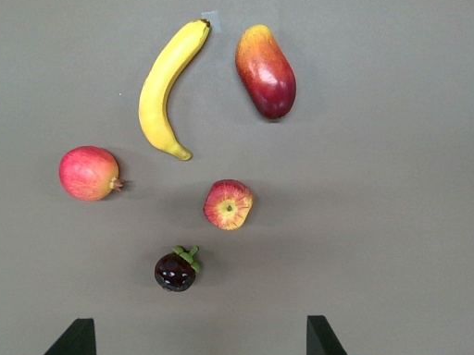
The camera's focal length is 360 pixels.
Counting items across the picture from one side, which side, right or left, should you count from for the apple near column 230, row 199 to be counted after the pinkish-red round fruit near column 88, row 167?
left

If a cover slid in from the right edge of the image, would the pinkish-red round fruit near column 88, row 167 be hidden after or before the banana?
after

Sweeping the oblong red-yellow fruit near column 265, row 70 closer to the banana: fingers go on which side of the oblong red-yellow fruit near column 265, row 70, left or right, in the camera view?
right

